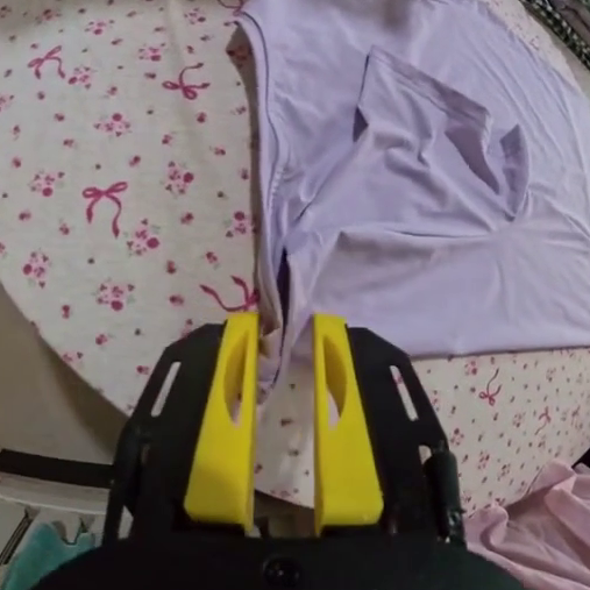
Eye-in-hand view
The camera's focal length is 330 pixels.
How much distance separates the camera from the light purple short sleeve shirt at (446, 182), in centimeters? Answer: ~25 cm
How much distance separates the camera from the surface at (177, 61), in centimeters? Answer: ~19 cm
How much distance separates the camera from the surface at (489, 435), in centimeters? Answer: ~27 cm
